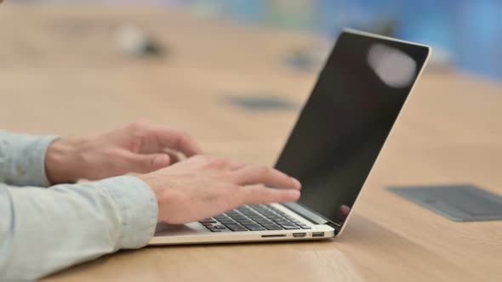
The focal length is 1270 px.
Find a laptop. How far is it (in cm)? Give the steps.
Pixel: (325, 146)
Opposite edges: (243, 240), (414, 44)
Span in the image = sqrt((414 - 243)^2 + (240 - 44)^2) = 260 px
Actual span ≈ 28.3 cm
Distance = focal length * actual span / span in the image = 1270 * 28.3 / 260 = 138.2 cm
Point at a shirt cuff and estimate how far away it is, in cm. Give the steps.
Pixel: (134, 210)
Opposite edges: (125, 176), (142, 245)
Span in the image = sqrt((142 - 125)^2 + (245 - 176)^2) = 71 px
Actual span ≈ 7.0 cm
Distance = focal length * actual span / span in the image = 1270 * 7.0 / 71 = 125.2 cm
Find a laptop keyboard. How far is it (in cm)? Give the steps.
Pixel: (253, 220)
Opposite edges: (199, 222), (310, 227)
Span in the image = sqrt((310 - 199)^2 + (227 - 222)^2) = 111 px
Actual span ≈ 11.7 cm
Distance = focal length * actual span / span in the image = 1270 * 11.7 / 111 = 133.9 cm
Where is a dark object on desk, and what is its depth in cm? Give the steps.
Pixel: (261, 103)
Opposite edges: (225, 98), (297, 105)
Span in the image = sqrt((297 - 225)^2 + (105 - 98)^2) = 72 px
Actual span ≈ 12.6 cm
Distance = focal length * actual span / span in the image = 1270 * 12.6 / 72 = 222.2 cm
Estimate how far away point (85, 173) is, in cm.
148.1
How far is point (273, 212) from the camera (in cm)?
137.7
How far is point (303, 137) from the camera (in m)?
1.48
